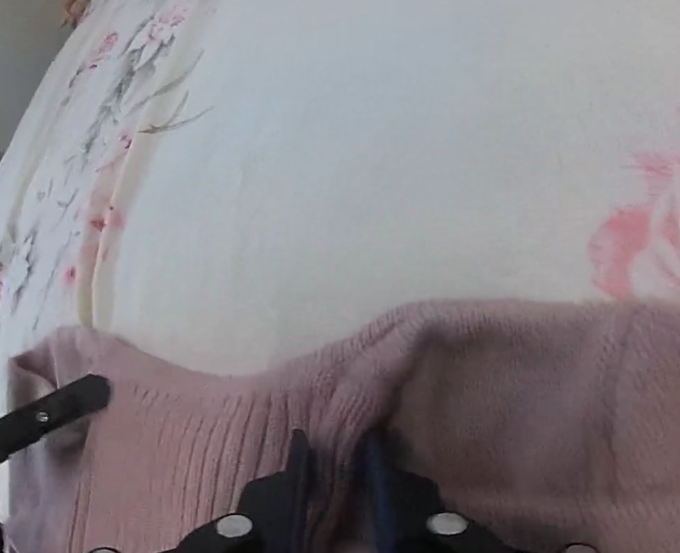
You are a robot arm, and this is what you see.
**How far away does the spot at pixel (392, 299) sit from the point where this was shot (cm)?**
About 13.0 cm

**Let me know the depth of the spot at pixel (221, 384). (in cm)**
About 16.1 cm

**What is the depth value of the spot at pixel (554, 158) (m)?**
About 0.114 m

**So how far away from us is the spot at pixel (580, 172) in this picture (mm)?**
About 108 mm

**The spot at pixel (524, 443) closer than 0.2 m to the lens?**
Yes

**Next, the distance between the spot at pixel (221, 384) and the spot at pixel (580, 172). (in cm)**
About 14.4 cm

